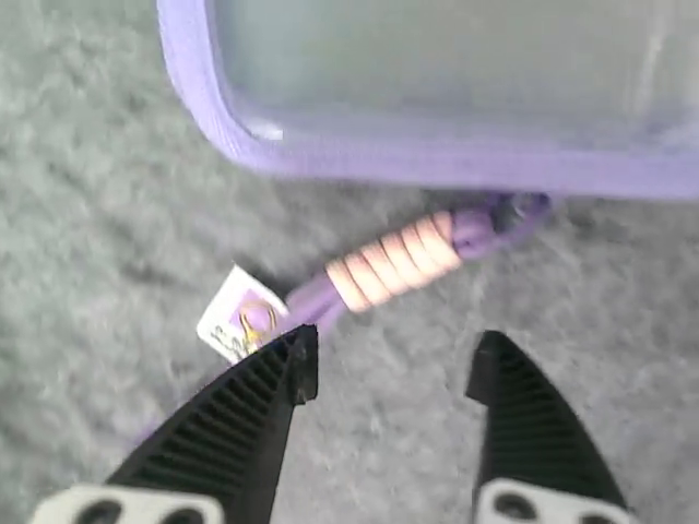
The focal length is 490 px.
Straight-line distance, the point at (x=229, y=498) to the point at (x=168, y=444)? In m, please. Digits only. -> 0.017
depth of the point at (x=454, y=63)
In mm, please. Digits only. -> 127
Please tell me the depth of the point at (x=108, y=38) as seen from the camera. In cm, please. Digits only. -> 13.5
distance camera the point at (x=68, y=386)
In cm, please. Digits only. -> 19.4
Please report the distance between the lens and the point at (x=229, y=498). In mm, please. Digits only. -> 79
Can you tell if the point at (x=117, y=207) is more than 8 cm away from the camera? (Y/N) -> Y
